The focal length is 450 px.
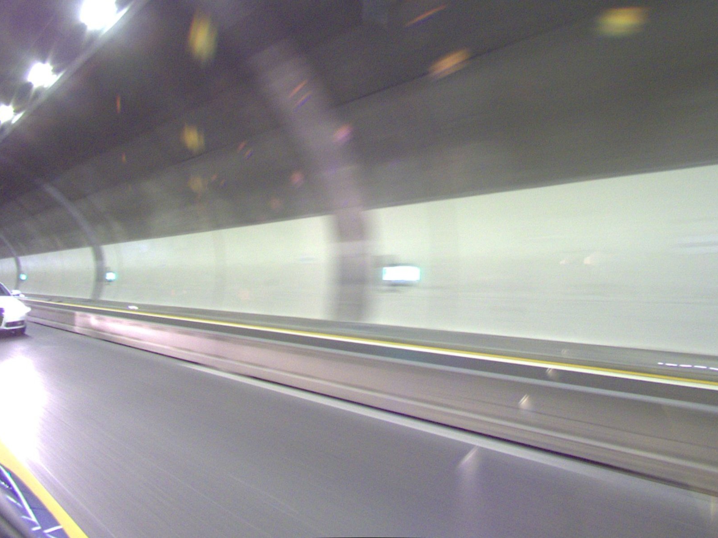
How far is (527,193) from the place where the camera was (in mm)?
8969

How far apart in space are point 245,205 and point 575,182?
10.5m

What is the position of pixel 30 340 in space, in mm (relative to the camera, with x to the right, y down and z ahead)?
(-7747, 1631, 10799)

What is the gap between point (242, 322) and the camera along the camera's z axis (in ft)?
44.4

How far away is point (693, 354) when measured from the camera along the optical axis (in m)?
6.93

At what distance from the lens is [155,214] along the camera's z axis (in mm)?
19575

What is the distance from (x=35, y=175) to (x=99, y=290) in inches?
258

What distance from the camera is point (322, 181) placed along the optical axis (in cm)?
1246

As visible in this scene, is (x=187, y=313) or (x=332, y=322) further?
(x=187, y=313)

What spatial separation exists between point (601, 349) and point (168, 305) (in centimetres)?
1725

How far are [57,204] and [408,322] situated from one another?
2356cm

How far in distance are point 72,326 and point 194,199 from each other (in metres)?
6.60

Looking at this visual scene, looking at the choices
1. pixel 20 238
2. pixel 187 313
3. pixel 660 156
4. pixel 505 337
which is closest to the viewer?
pixel 660 156

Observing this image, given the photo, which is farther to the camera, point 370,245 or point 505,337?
point 370,245

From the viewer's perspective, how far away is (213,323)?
13.5 m

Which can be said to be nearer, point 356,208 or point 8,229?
point 356,208

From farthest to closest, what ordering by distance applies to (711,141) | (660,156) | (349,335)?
(349,335) → (660,156) → (711,141)

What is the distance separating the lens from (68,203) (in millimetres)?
24364

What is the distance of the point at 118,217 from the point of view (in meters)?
22.1

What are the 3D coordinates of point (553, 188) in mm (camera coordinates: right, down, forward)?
(3797, -1534, 8595)

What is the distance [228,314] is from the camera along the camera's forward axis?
15736mm

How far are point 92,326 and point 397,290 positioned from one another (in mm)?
7371

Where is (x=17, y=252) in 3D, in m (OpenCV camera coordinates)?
(-28.29, -1.31, 38.03)
